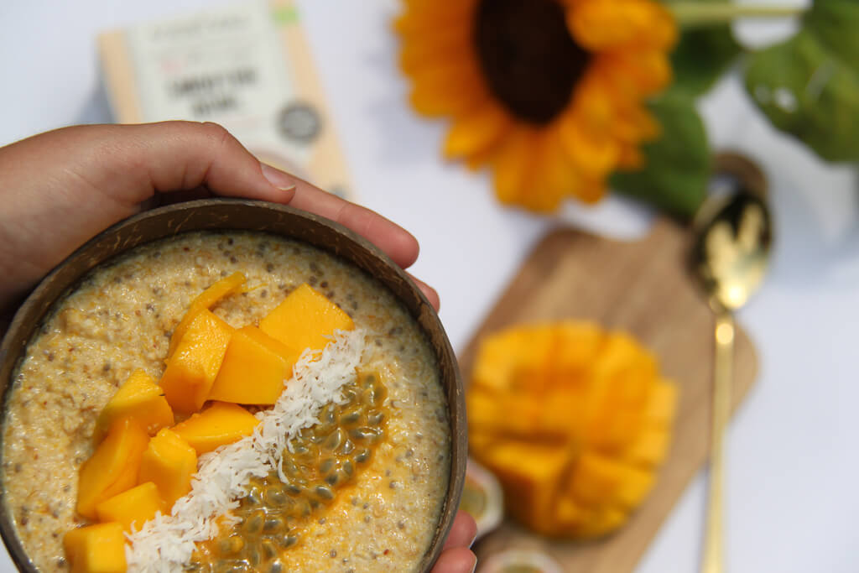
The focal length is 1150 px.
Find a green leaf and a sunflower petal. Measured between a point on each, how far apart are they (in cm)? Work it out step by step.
Green leaf: pixel (672, 159), depth ≈ 52.1 cm
Sunflower petal: pixel (448, 90), depth ≈ 51.8 cm
Gap across the image ≈ 10.6 cm
Depth gap = 52.1 − 51.8 = 0.3 cm
Total distance = √(gap across the image² + depth gap²) = √(10.6² + 0.3²) = 10.6 cm
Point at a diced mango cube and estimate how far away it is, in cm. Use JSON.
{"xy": [195, 362], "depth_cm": 35.0}
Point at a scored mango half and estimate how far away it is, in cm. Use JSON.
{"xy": [570, 424], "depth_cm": 48.4}
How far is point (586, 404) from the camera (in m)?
0.487
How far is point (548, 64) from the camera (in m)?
0.484
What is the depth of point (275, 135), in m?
0.516
